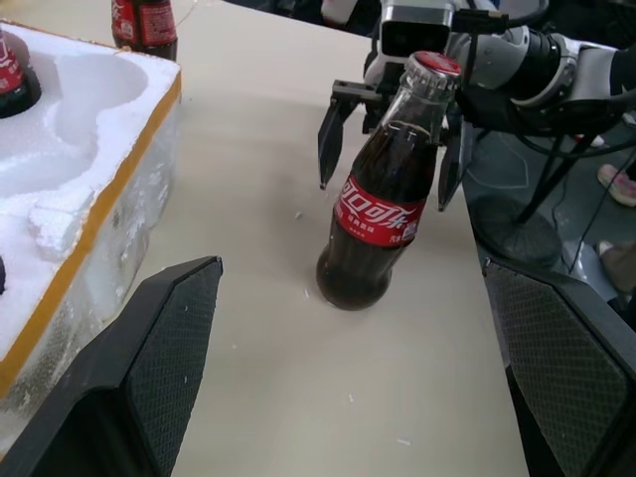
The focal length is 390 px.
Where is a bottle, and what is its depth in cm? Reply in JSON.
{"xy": [379, 208], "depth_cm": 22.4}
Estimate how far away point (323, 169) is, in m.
0.295
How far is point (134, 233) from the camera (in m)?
0.253
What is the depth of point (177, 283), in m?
0.077
